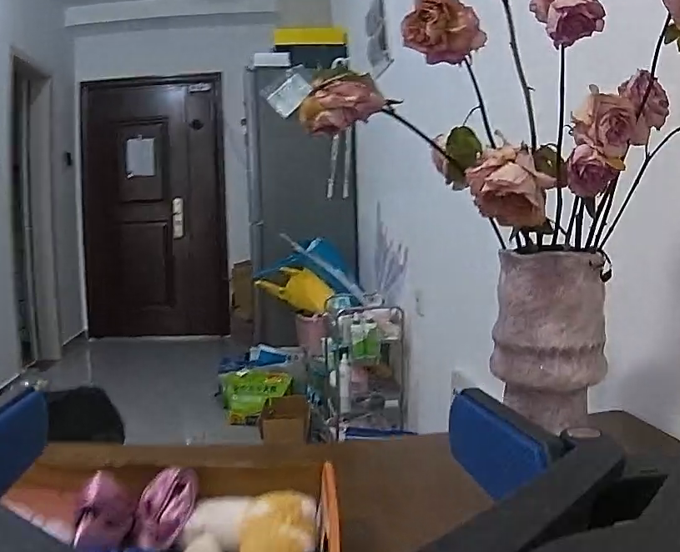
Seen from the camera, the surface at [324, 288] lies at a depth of 2.797 metres.
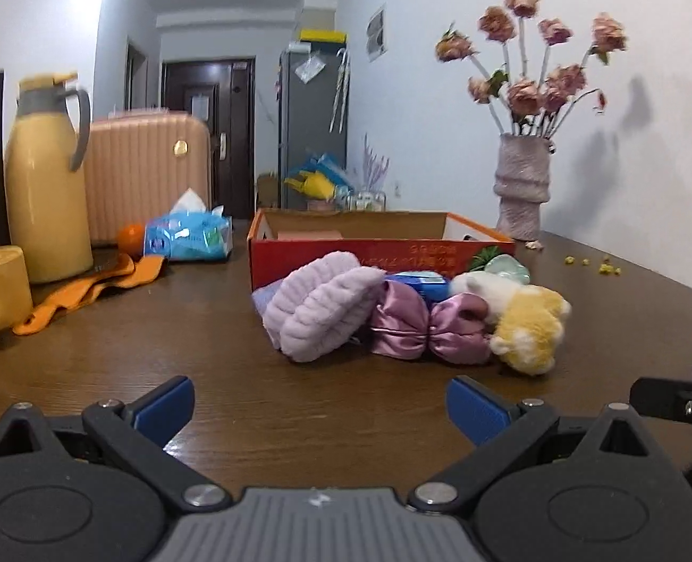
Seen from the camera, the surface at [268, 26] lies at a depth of 4.169 metres.
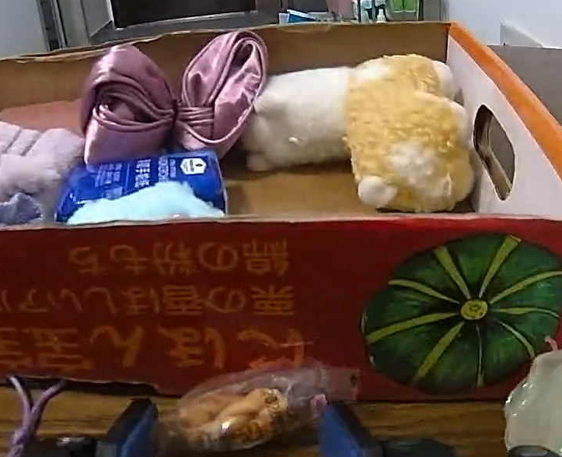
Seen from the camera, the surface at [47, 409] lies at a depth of 0.181 metres.
